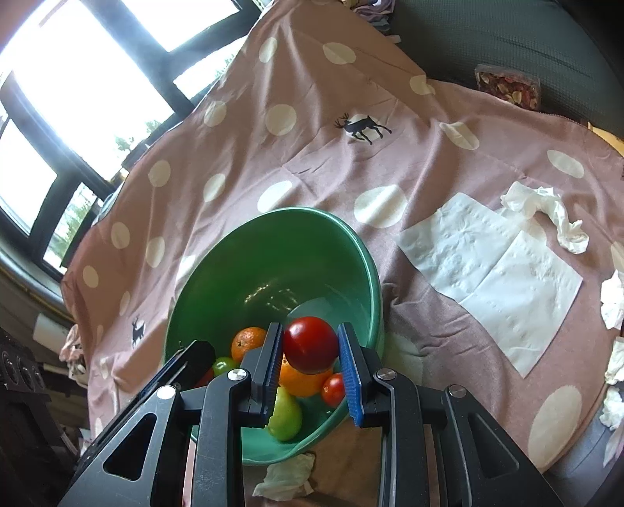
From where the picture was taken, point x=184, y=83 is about 79 centimeters away.
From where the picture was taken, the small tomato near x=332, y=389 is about 15 centimeters away.
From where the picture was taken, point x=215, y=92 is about 43 centimeters away.
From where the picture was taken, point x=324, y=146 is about 38 centimeters away.
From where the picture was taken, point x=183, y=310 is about 22 centimeters away.
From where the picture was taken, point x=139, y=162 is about 46 centimeters away.
